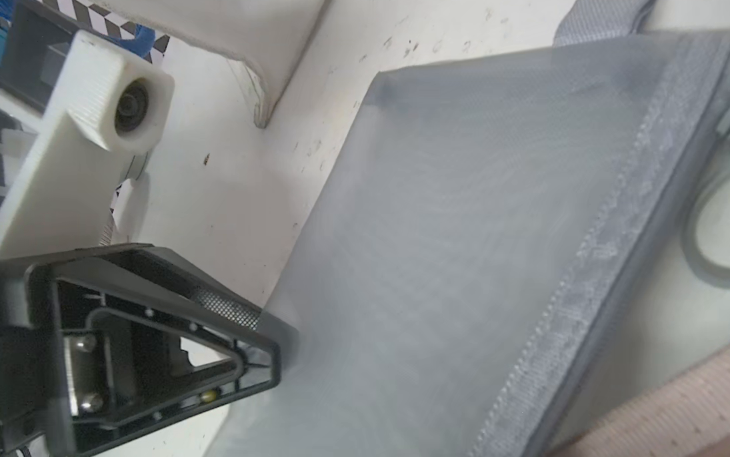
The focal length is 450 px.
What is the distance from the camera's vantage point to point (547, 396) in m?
0.092

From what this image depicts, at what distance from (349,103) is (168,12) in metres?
0.103

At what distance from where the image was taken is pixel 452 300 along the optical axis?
0.422 ft

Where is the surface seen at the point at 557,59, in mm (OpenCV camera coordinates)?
(52, -42, 135)

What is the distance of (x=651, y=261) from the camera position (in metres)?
0.096

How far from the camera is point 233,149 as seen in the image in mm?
311

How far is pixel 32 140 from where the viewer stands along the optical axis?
15.9 cm

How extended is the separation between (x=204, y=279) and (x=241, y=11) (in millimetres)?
142

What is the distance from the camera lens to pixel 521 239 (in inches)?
4.71

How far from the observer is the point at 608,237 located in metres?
0.100

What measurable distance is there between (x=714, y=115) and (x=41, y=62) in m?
0.192

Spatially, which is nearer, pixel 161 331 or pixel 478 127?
pixel 478 127

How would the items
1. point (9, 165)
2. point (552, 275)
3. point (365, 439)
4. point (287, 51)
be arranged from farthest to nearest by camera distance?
point (287, 51) > point (9, 165) > point (365, 439) > point (552, 275)

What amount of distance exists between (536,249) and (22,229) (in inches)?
6.60

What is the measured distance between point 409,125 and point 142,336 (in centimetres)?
12.8

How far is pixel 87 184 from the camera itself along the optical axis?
166 mm

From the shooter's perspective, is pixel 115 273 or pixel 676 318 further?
pixel 115 273

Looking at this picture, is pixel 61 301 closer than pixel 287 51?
Yes

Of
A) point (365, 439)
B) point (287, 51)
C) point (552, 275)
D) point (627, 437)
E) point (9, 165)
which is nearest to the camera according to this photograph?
point (627, 437)

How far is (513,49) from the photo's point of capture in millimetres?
151

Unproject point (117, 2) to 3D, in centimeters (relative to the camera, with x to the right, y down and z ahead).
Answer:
(-11.9, -9.9, 21.8)

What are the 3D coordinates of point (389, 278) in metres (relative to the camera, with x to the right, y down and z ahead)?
(0.008, 0.017, 0.152)

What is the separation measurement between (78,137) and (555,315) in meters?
0.164
